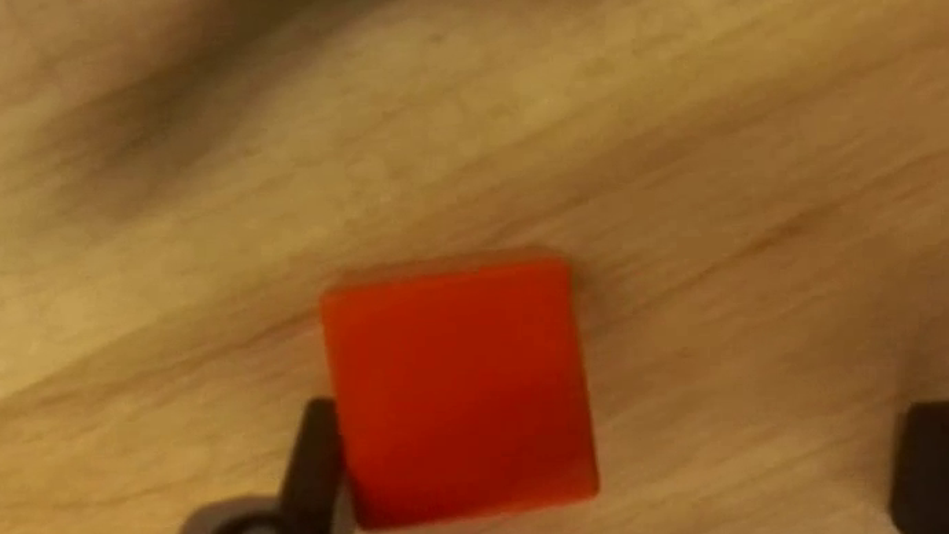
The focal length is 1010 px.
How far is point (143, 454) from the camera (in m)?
0.160
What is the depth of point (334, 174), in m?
0.154
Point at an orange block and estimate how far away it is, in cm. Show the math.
Position in the image: (450, 339)
Endpoints: (442, 270), (476, 516)
Size in pixels = √((476 - 442)² + (516 - 270)²) = 248 px
Actual size ≈ 3.2 cm
Depth = focal length × actual size / size in pixels = 1010 × 3.2 / 248 = 13.0 cm
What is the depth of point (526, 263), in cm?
13.0
